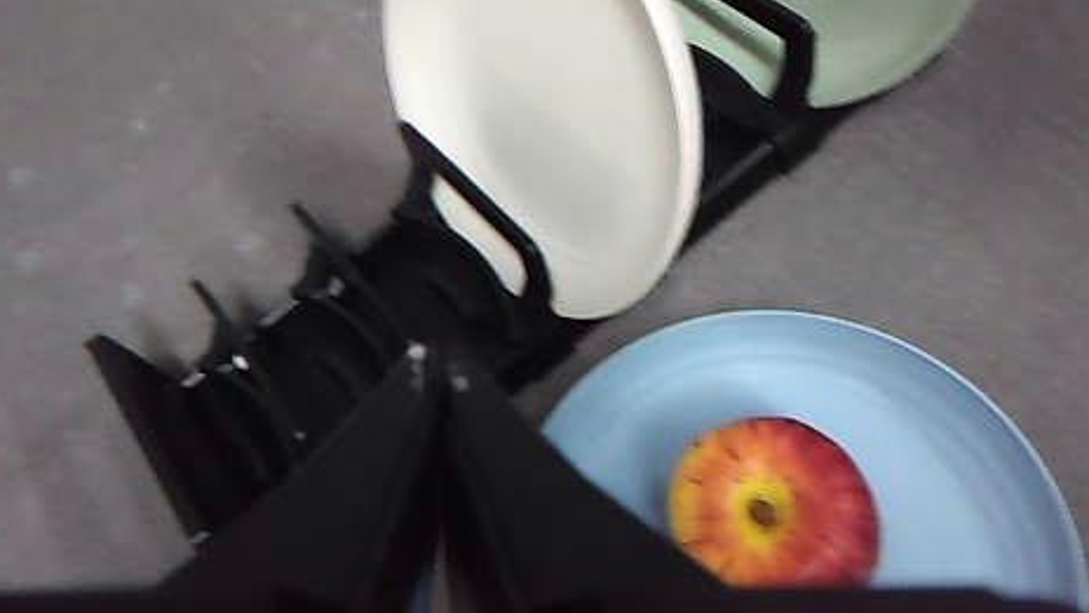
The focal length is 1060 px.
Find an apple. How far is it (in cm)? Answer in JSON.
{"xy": [766, 496], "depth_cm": 36.3}
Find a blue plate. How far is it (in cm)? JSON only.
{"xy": [975, 513], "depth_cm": 39.2}
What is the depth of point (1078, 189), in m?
0.47
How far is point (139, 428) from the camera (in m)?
0.43
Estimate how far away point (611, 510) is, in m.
0.09
